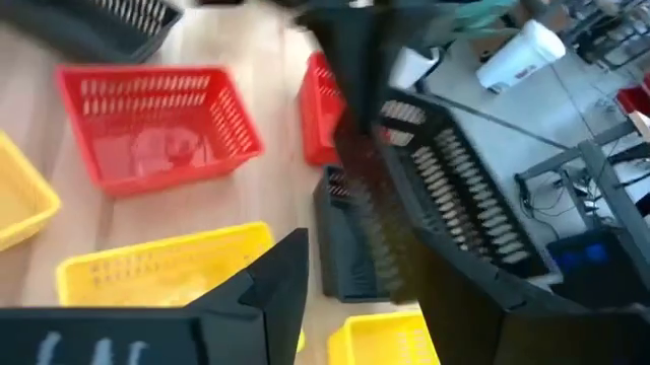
Query: Determine which of the yellow basket @ column 30, row 203 and the black basket @ column 103, row 30 is farther from the gripper's fingertips and name it.
a) the yellow basket b) the black basket
Result: b
Query: Which direction must the red basket @ column 166, row 133 be moved, horizontally, to be centred in the photograph?
a) left b) right
Result: b
Query: In the image, to move the yellow basket @ column 30, row 203 to the red basket @ column 166, row 133, is the direction down or up?
a) down b) up
Result: b
